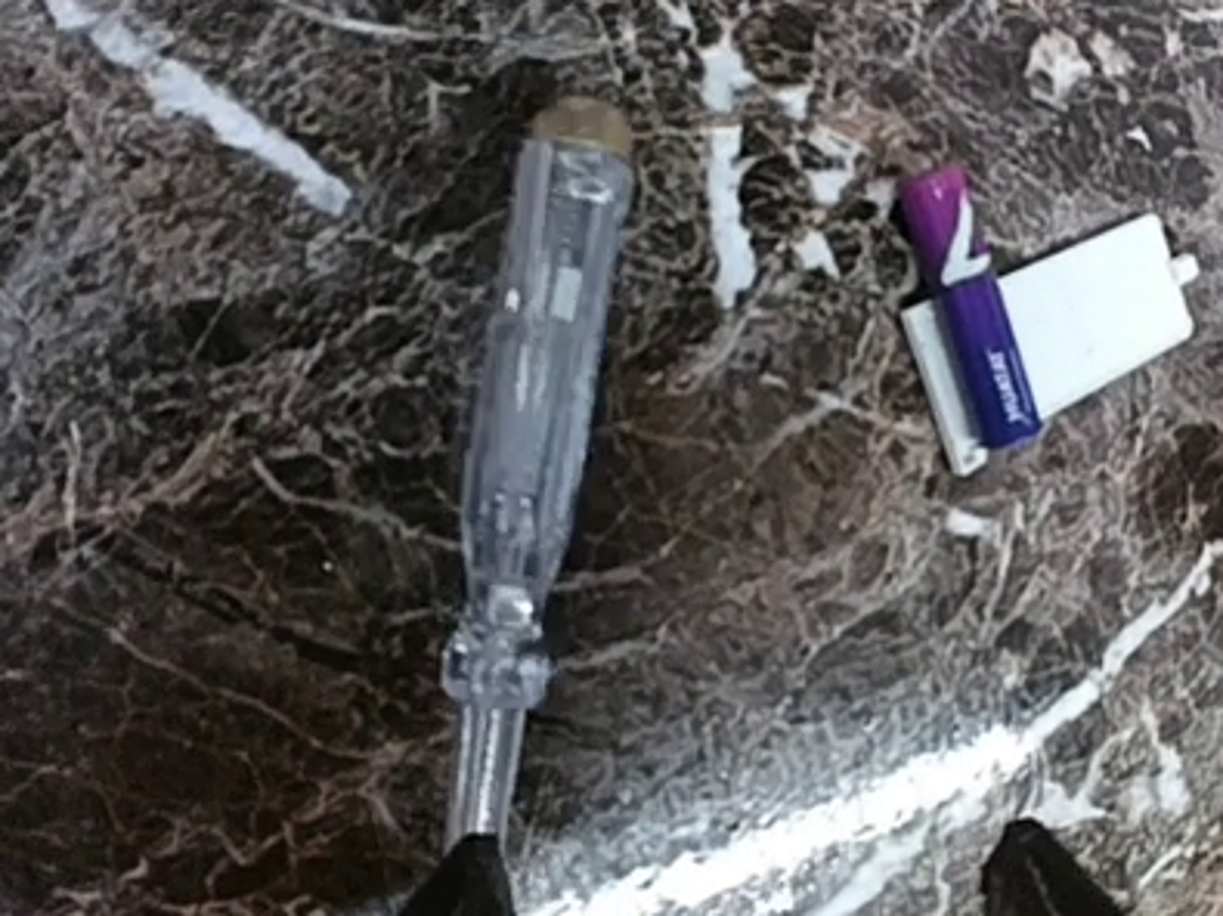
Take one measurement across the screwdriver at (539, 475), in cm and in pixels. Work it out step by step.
Actual span ~ 1.4 cm
Edges: (468, 464), (578, 482)
Span in the image = sqrt((578 - 468)**2 + (482 - 464)**2) = 111 px
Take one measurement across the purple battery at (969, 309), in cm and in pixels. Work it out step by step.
Actual span ~ 4.2 cm
Edges: (927, 173), (1011, 445)
Span in the image = sqrt((1011 - 927)**2 + (445 - 173)**2) = 285 px
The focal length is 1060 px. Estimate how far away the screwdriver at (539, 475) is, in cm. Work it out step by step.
Distance = focal length * actual span / span in the image = 1060 * 1.4 / 111 = 13.4 cm
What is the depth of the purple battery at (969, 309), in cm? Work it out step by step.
Distance = focal length * actual span / span in the image = 1060 * 4.2 / 285 = 15.6 cm
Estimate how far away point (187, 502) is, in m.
0.115
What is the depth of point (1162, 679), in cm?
17.6
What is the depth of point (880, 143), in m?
0.162
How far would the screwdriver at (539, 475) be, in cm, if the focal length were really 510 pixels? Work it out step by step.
Distance = focal length * actual span / span in the image = 510 * 1.4 / 111 = 6.4 cm
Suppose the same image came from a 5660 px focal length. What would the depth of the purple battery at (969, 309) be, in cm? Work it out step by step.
Distance = focal length * actual span / span in the image = 5660 * 4.2 / 285 = 83.4 cm
